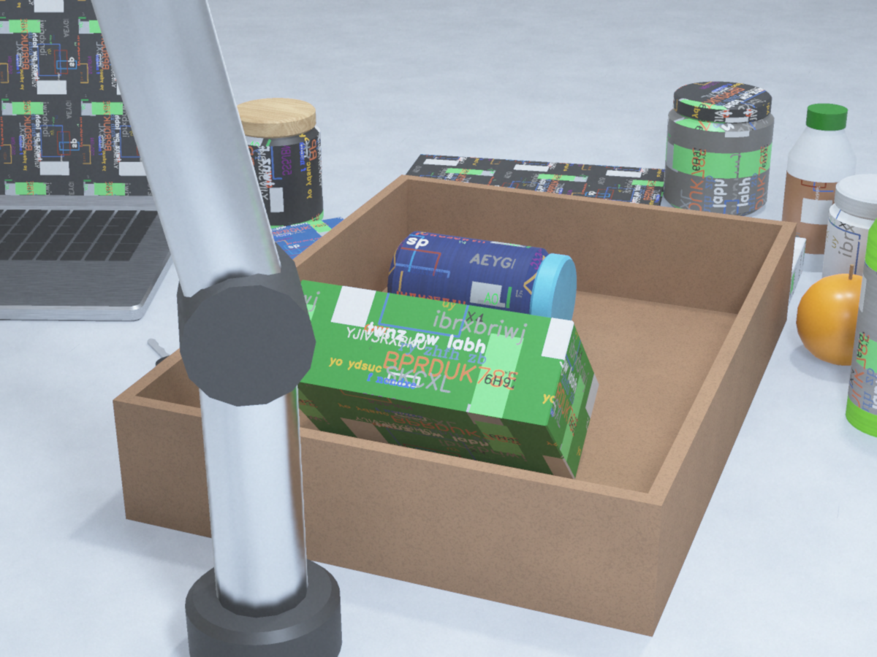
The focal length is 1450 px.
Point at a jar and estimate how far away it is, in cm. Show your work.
Location: (285, 158)
Edges: (274, 97), (301, 223)
Apparent size = sqrt((301 - 274)**2 + (223 - 97)**2) = 129 px
True size ~ 10.8 cm
Depth = focal length * true size / apparent size = 1450 * 10.8 / 129 = 121.4 cm
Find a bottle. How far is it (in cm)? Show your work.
Location: (817, 177)
Edges: (810, 272), (828, 104)
Apparent size = sqrt((828 - 810)**2 + (272 - 104)**2) = 169 px
True size ~ 12.9 cm
Depth = focal length * true size / apparent size = 1450 * 12.9 / 169 = 110.7 cm
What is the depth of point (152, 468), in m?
0.788
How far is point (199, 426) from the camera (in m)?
0.764
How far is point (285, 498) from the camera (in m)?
0.649
